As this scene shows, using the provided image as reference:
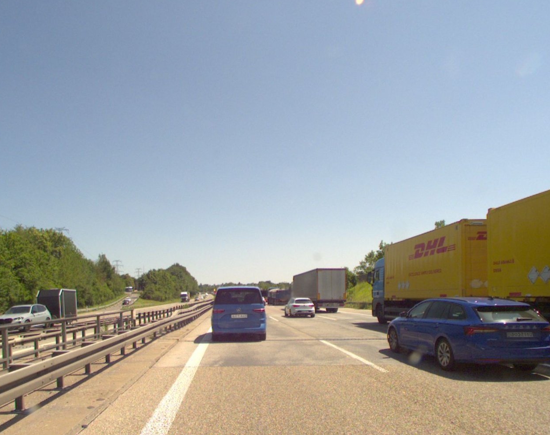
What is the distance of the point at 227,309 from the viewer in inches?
533

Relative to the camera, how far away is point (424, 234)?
59.7 ft

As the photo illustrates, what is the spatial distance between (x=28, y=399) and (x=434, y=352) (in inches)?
306

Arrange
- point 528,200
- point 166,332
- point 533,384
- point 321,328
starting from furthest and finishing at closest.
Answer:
point 321,328, point 166,332, point 528,200, point 533,384

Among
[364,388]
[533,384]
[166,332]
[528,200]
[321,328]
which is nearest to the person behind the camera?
[364,388]

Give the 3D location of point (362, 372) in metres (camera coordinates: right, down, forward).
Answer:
(1.67, 2.96, 8.11)

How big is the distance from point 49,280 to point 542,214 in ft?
252

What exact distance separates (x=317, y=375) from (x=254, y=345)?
474 centimetres

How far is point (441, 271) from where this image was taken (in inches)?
653

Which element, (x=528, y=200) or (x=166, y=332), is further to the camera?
(x=166, y=332)

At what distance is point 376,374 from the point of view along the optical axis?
793 centimetres

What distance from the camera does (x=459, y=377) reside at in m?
7.79

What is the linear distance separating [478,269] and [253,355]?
893cm

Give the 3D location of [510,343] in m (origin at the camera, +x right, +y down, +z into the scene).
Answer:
(3.97, 2.15, 7.53)

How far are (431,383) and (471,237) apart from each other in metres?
9.16

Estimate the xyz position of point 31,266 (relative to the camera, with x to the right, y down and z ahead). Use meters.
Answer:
(-36.18, 6.90, 59.29)

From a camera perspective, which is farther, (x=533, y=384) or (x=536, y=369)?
(x=536, y=369)

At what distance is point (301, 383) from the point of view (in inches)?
271

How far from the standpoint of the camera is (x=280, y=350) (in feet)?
36.9

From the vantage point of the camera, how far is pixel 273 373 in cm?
782

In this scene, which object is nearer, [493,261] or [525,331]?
[525,331]

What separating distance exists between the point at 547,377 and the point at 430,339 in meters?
2.12

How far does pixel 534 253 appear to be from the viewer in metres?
11.7
